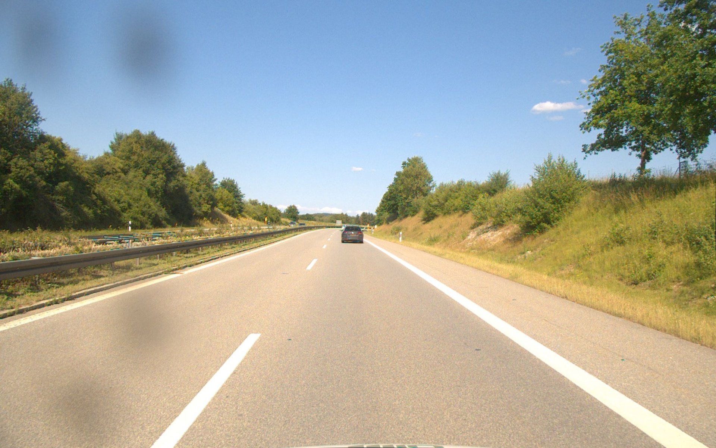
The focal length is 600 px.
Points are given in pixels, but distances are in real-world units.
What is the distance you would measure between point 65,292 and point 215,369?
6.92 m

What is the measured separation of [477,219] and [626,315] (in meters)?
40.0

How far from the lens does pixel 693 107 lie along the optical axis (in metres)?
22.6

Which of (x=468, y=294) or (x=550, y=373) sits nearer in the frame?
(x=550, y=373)

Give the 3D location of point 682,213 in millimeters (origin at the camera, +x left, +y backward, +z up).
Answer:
(-11099, -21001, 230)

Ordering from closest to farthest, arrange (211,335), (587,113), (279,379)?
(279,379) → (211,335) → (587,113)

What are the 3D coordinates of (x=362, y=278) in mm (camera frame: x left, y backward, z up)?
(34, -17026, -1559)

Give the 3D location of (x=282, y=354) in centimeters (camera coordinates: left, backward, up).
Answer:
(97, -712, -151)

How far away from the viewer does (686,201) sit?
2104 centimetres

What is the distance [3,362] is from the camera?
668 centimetres

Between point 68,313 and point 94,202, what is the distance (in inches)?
1934

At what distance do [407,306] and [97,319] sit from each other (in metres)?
5.36

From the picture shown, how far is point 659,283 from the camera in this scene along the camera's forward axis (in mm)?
16897

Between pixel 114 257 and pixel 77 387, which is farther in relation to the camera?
pixel 114 257

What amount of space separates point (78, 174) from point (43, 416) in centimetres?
5477

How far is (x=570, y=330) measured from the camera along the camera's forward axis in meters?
8.85

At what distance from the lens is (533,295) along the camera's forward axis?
43.2 ft

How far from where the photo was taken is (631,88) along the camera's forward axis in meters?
32.3

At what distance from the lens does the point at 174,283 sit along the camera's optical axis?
1532 cm

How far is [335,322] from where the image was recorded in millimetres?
9417

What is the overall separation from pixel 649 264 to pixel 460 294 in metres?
8.55

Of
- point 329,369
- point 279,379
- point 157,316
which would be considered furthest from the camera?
point 157,316

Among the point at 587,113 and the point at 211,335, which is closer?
the point at 211,335
